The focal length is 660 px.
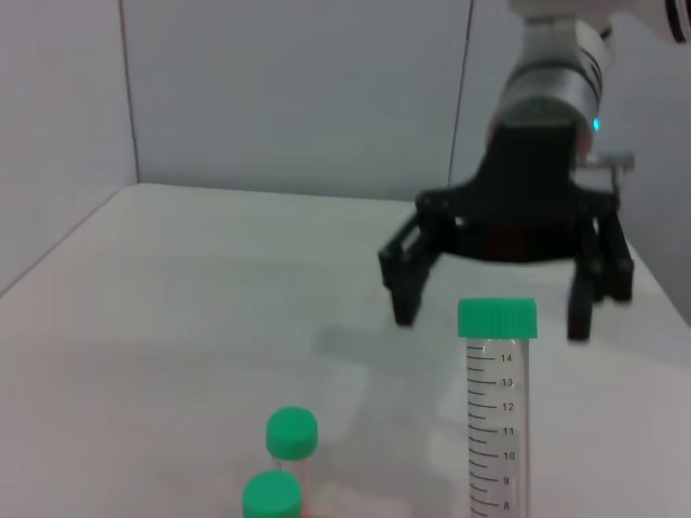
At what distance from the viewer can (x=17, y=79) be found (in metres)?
0.535

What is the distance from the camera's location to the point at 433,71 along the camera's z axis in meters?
0.725

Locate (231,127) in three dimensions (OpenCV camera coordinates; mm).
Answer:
(-123, -155, 760)

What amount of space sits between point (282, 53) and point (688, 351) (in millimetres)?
490

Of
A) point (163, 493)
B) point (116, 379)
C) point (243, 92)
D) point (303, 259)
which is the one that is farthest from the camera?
point (243, 92)

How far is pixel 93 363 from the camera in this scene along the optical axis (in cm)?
47.6

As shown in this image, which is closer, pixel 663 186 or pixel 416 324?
pixel 416 324

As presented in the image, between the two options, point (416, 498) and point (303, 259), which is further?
point (303, 259)

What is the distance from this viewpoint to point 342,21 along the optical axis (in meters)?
0.701

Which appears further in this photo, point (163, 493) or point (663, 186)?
point (663, 186)

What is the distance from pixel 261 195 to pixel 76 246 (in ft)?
0.722

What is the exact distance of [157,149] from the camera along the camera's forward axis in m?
0.774

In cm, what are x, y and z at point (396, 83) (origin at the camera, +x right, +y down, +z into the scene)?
(6.5, -19.8, 73.2)

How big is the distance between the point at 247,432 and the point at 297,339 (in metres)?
0.109

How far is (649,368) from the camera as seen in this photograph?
1.669ft

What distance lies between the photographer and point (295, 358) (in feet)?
1.619

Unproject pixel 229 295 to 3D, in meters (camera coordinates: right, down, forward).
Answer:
(-0.094, 0.029, 0.570)

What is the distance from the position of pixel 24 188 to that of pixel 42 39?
127mm

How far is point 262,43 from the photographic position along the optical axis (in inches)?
28.11

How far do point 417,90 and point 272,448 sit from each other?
1.828 ft

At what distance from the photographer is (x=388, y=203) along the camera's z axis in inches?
30.29

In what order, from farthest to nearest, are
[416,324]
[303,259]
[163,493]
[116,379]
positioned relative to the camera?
[303,259] → [416,324] → [116,379] → [163,493]

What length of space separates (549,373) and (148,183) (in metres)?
0.510
